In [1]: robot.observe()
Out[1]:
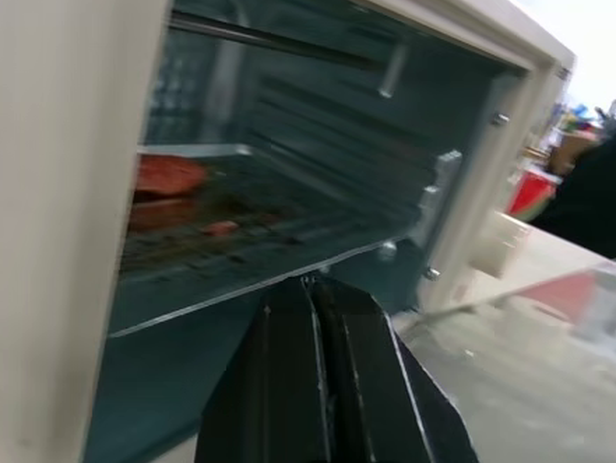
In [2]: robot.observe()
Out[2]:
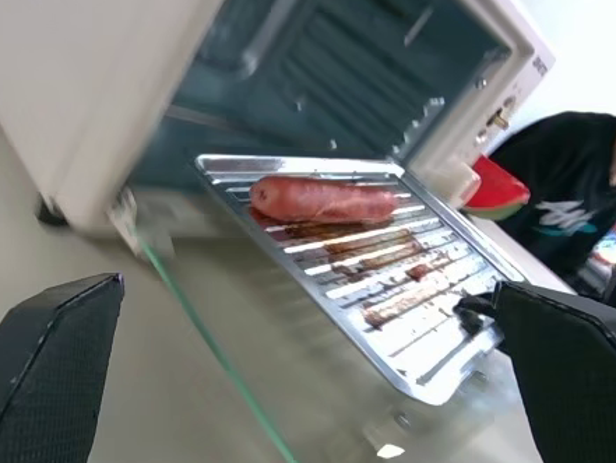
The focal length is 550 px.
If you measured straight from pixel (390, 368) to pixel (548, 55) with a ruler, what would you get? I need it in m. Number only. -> 0.303
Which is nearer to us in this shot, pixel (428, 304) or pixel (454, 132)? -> pixel (428, 304)
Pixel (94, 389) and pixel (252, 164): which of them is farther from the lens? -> pixel (252, 164)
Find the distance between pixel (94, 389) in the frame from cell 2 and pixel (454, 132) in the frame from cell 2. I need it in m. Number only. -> 0.404
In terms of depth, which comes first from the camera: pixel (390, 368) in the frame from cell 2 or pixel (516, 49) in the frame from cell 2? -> pixel (390, 368) in the frame from cell 2
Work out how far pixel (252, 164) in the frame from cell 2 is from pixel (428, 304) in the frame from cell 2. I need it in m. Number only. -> 0.123
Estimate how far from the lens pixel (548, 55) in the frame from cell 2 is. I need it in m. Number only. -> 0.417
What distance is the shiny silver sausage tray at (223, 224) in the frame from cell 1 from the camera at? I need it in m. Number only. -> 0.354
